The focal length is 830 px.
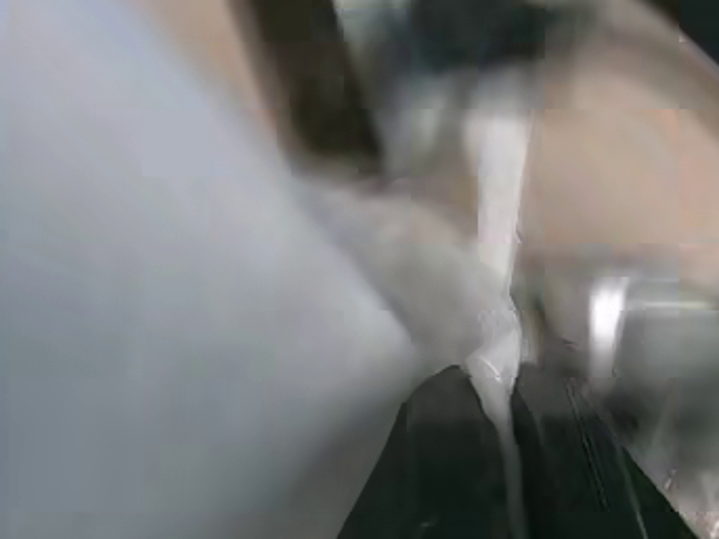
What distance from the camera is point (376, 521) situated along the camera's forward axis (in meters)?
0.066

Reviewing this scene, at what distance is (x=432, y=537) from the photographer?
0.063m

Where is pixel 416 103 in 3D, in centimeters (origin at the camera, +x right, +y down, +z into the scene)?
(0.9, -2.4, 12.5)

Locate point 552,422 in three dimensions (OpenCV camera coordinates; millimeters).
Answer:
(18, 14, 74)

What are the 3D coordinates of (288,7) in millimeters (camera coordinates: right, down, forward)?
(-10, -37, 121)

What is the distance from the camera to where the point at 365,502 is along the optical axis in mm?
70

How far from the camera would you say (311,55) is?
0.121 m

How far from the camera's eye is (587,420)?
0.075m

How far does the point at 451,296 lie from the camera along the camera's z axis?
12.4 centimetres

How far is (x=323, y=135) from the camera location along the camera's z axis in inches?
4.94

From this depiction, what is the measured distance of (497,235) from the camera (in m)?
0.135

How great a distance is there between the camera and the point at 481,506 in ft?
0.214
